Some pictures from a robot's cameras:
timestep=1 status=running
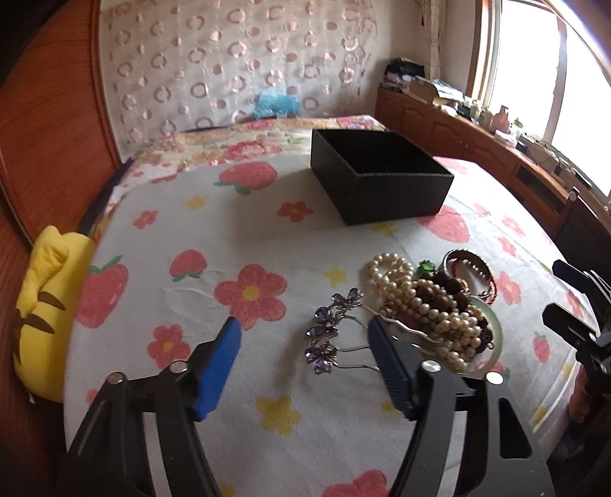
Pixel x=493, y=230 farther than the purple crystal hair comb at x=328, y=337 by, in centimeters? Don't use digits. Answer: Ten centimetres
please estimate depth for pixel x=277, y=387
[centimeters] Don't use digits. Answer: Thirteen centimetres
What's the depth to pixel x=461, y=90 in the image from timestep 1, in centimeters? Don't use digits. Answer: One hundred twenty-four centimetres
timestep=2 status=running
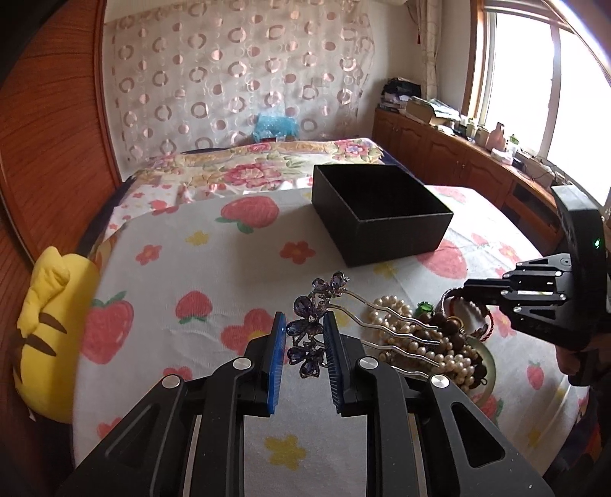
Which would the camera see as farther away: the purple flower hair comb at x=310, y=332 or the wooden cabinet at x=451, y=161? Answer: The wooden cabinet
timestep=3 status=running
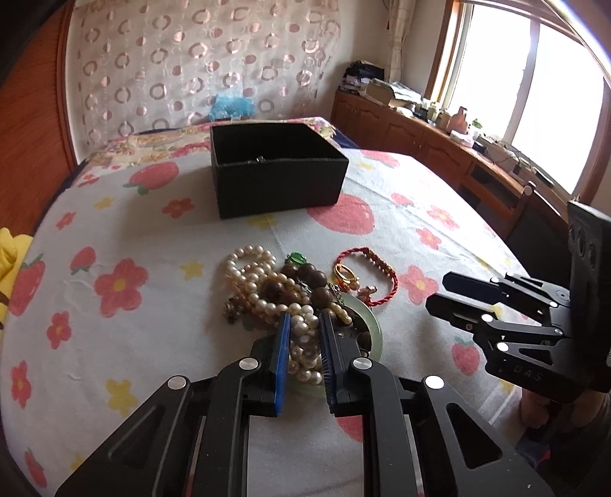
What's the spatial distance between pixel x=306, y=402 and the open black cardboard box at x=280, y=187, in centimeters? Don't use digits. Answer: Eighteen centimetres
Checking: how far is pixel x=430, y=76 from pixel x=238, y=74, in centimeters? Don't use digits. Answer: One hundred sixty-one centimetres
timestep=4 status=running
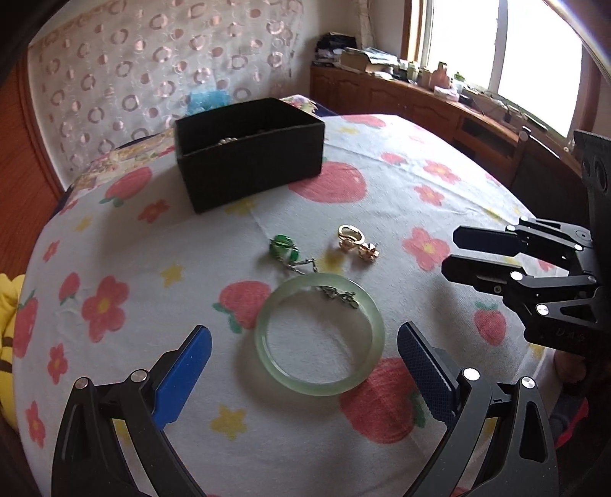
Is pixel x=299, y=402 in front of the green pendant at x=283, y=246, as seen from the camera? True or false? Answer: True
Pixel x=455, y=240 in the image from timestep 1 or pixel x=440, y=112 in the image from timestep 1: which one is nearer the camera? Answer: Pixel x=455, y=240 in the image from timestep 1
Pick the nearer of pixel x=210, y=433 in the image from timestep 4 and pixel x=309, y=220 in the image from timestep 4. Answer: Pixel x=210, y=433 in the image from timestep 4
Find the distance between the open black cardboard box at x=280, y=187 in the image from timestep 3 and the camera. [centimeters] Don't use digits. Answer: Twenty-one centimetres
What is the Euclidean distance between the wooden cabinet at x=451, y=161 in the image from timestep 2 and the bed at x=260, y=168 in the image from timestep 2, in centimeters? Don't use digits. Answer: One hundred twenty-five centimetres
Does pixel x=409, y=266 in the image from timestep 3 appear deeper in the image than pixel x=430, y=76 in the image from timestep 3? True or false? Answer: False
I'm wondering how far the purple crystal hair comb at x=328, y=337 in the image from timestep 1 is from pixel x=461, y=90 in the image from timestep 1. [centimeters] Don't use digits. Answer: Two hundred twenty-three centimetres
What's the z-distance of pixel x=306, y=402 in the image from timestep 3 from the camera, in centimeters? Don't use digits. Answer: Twelve centimetres
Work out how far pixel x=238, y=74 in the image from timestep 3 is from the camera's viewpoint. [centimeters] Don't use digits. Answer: One hundred forty-six centimetres
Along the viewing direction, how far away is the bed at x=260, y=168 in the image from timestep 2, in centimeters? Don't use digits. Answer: One hundred seven centimetres
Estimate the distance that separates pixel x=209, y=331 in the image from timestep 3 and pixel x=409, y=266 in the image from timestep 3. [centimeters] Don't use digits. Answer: Eighteen centimetres
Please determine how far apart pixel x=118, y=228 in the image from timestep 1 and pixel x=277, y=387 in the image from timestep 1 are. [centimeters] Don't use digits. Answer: Twenty-six centimetres
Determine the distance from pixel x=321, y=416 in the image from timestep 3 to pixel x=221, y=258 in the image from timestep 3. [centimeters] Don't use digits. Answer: Fourteen centimetres
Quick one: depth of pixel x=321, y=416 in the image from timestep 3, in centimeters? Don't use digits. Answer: Twelve centimetres
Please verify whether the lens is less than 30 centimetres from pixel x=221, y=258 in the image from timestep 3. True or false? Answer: True
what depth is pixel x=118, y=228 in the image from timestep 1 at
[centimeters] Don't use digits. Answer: Twenty-two centimetres
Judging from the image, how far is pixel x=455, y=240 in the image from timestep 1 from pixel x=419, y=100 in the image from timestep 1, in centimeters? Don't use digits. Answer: One hundred eighty-three centimetres
